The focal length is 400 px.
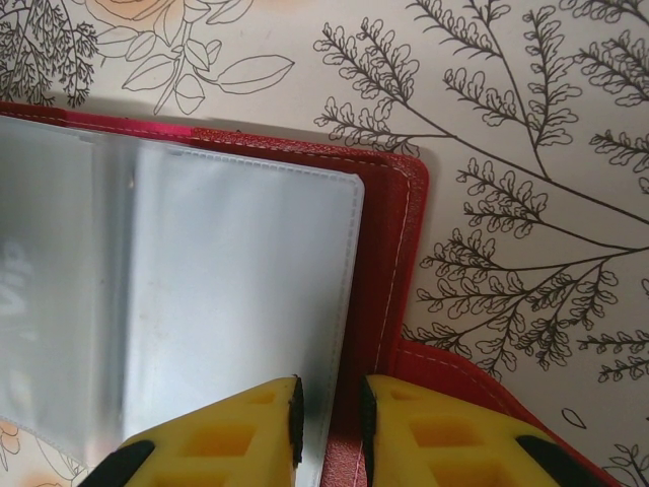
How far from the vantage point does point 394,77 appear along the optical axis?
0.281ft

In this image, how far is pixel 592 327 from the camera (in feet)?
0.265

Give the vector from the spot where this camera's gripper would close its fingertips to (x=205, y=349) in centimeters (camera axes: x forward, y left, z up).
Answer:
(0.7, 3.2, 0.9)

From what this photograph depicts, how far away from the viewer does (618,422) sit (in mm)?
82

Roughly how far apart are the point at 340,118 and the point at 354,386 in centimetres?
6.3

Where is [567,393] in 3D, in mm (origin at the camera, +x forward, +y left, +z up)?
(84, -51, -32)

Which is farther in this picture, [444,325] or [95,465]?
[95,465]

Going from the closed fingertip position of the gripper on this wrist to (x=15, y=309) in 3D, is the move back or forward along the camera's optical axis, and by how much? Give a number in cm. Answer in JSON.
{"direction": "forward", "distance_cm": 2.3}

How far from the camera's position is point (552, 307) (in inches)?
3.25

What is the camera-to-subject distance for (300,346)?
0.300 ft

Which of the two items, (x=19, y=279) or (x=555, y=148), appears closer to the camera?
(x=555, y=148)

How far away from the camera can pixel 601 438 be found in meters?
0.083

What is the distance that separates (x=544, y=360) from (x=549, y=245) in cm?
2.5

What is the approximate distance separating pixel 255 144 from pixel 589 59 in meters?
0.072

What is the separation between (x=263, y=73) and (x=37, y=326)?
0.318 feet

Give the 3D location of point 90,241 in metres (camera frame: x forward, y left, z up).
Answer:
(0.102, 0.062, 0.000)

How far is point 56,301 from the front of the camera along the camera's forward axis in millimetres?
110

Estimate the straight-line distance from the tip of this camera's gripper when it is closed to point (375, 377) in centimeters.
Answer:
1.3

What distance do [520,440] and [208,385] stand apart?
0.074 m

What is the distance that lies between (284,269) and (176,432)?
3.8cm

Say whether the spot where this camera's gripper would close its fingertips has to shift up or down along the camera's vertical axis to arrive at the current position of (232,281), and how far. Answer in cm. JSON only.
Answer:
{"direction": "up", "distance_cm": 2.6}

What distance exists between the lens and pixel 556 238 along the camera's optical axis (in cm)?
8.1

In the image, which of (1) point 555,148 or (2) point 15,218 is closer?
(1) point 555,148

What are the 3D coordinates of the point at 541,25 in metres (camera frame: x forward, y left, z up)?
(0.076, -0.041, 0.042)

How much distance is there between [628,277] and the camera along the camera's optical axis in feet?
0.254
